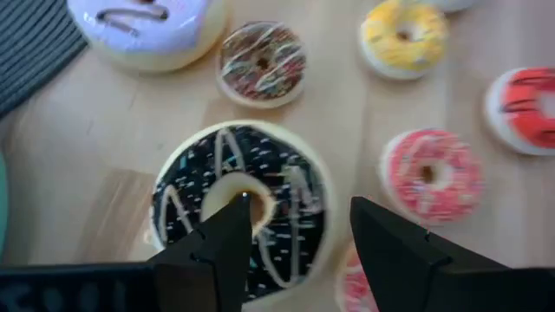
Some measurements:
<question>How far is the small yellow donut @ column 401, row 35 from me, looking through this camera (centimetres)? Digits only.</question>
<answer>15.7</answer>
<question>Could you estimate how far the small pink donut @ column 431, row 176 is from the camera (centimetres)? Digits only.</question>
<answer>14.1</answer>
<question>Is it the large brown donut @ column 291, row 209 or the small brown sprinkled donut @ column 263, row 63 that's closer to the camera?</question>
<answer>large brown donut</answer>
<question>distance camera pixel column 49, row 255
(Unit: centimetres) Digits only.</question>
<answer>13.4</answer>
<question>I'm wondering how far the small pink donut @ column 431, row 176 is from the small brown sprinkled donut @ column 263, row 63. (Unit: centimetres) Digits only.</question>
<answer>10.3</answer>
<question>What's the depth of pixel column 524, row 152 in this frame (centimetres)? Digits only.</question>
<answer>14.8</answer>
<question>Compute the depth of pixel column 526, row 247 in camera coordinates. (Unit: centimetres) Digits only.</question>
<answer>14.5</answer>
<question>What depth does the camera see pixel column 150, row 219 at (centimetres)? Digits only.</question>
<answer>14.0</answer>
